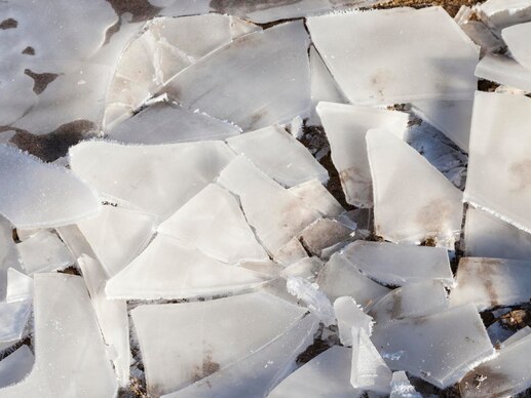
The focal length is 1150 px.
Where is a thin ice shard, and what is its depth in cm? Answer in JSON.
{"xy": [205, 335], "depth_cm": 138.6}
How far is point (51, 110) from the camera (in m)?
1.547
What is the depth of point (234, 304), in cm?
140.1
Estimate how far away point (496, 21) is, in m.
1.568
